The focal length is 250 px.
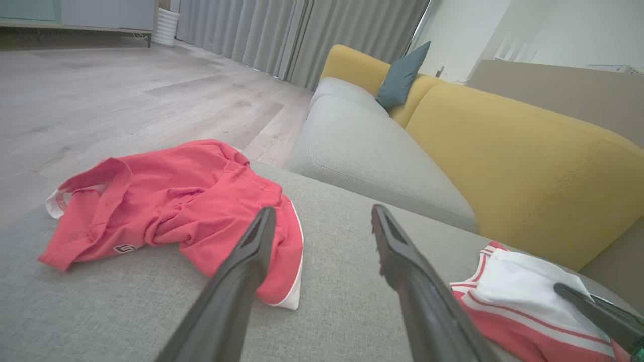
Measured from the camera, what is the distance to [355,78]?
2609mm

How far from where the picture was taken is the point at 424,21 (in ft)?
9.759

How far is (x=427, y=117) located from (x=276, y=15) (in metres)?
2.820

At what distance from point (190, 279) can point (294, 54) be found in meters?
3.699

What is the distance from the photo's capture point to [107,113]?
1.099 meters

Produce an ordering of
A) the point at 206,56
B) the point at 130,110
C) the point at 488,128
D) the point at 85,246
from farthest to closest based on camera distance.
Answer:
the point at 206,56 > the point at 130,110 > the point at 488,128 > the point at 85,246

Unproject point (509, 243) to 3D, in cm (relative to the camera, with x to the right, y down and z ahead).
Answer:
(51.7, 14.1, 66.6)

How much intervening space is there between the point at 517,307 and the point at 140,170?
0.438 metres

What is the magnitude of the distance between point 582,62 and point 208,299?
1857 millimetres

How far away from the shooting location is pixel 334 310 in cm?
23.1

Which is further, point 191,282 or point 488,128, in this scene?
point 488,128

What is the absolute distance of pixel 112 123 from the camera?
3.442 ft

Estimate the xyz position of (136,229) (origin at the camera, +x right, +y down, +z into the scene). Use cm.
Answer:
(-15.6, 3.1, 20.2)

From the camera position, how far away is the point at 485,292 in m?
0.257

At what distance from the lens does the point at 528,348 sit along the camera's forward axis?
245mm

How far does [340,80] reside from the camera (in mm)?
2426

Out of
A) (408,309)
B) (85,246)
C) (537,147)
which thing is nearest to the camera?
(408,309)

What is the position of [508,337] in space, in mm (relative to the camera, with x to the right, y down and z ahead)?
(198, 154, 252)

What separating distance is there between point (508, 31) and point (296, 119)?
155.8 cm

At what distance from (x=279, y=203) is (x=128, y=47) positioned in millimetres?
2822

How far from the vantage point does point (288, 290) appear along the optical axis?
0.215 meters

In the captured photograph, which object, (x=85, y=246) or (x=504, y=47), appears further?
(x=504, y=47)

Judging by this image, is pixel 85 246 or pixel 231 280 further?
pixel 85 246
